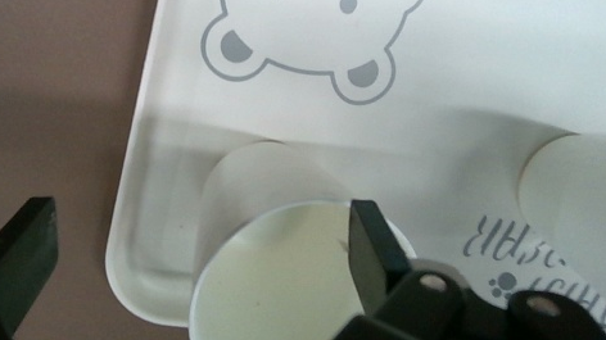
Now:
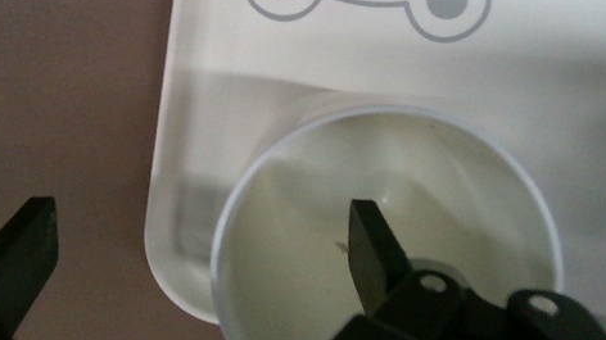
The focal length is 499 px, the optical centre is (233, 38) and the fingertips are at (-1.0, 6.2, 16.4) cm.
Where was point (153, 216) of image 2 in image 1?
[114, 237]
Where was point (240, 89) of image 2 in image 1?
[194, 135]
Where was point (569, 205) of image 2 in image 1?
[431, 228]
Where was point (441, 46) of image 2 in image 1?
[354, 108]
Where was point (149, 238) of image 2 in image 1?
[110, 254]
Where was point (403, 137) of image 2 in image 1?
[321, 178]
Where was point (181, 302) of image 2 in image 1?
[131, 306]
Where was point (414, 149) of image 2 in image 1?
[327, 188]
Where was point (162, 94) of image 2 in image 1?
[131, 133]
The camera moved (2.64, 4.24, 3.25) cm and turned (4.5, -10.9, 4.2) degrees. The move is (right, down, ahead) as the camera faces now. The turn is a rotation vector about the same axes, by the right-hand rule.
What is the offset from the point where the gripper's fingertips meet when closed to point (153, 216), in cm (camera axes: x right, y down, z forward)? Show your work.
In image 1: (114, 237)
Lens distortion: small
Corrected for the turn = (114, 237) rotated by (-4.5, 10.9, -4.2) degrees = (225, 283)
Shift in x = 225 - 153 = 72 px
Pixels from centre = 225 - 233 = -8 px
Depth = (focal length × move right - pixels from centre × move ahead) / shift = (499 × 2.64 - (-8) × 3.25) / 72 = (1317.36 - (-26)) / 72 = 1343.36 / 72 = 18.7 cm
Right of the camera = (x - centre x) × depth / focal length = (153 - 233) × 18.7 / 499 = -3.0 cm
Down from the camera = (y - centre y) × depth / focal length = (216 - 38) × 18.7 / 499 = 6.7 cm
From the fingertips = (right, down, depth) - fingertips = (-3.0, 6.7, 18.7) - (-1.0, 6.2, 16.4) = (-2.0, 0.5, 2.3) cm
Would closing now pinch that exact spot? no
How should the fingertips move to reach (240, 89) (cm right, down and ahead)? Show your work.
In image 1: (194, 135)
Lens distortion: small
Corrected for the turn = (194, 135) rotated by (-4.5, 10.9, -4.2) degrees = (298, 176)
Shift in y = 176 - 89 = 87 px
Pixels from centre = 176 - 38 = 138 px
Depth = (focal length × move down - pixels from centre × move ahead) / shift = (499 × 4.24 - 138 × 3.25) / 87 = (2115.76 - 448.5) / 87 = 1667.26 / 87 = 19.2 cm
Right of the camera = (x - centre x) × depth / focal length = (240 - 233) × 19.2 / 499 = 0.3 cm
Down from the camera = (y - centre y) × depth / focal length = (89 - 38) × 19.2 / 499 = 2.0 cm
From the fingertips = (right, down, depth) - fingertips = (0.3, 2.0, 19.2) - (-1.0, 6.2, 16.4) = (1.3, -4.2, 2.8) cm
Would closing now pinch that exact spot? no
